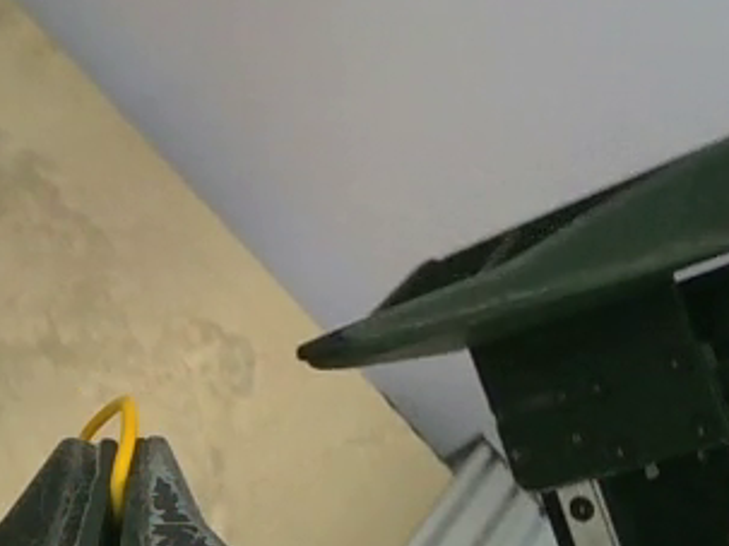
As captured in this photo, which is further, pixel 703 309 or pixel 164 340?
pixel 164 340

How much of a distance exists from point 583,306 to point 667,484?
50mm

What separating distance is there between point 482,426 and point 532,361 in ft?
2.137

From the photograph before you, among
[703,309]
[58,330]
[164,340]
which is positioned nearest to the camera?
[703,309]

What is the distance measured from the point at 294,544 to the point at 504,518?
20.5 centimetres

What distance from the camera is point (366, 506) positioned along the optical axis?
2.628ft

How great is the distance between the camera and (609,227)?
0.215 meters

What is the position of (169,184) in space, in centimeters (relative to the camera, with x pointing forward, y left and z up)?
(86.3, 16.7, 7.5)

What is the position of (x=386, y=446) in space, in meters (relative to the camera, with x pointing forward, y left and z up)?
(0.846, -0.013, -0.139)

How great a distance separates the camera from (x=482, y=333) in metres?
0.230

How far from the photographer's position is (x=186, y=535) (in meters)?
0.101

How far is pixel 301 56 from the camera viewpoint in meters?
0.815

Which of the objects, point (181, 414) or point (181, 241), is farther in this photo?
point (181, 241)

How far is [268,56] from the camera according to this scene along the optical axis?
0.829 meters

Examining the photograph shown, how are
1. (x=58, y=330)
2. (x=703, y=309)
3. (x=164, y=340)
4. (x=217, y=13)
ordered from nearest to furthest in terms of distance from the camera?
(x=703, y=309) < (x=58, y=330) < (x=164, y=340) < (x=217, y=13)

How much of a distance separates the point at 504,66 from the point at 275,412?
11.94 inches

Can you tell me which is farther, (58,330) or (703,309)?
(58,330)

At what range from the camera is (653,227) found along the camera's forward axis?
21.6 centimetres

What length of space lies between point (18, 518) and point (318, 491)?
69.2 centimetres

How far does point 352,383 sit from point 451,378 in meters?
0.082

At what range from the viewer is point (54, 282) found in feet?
2.421

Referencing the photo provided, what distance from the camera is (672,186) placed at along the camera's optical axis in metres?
0.218

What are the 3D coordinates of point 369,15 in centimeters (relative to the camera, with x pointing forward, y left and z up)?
(77.6, 0.0, 18.9)
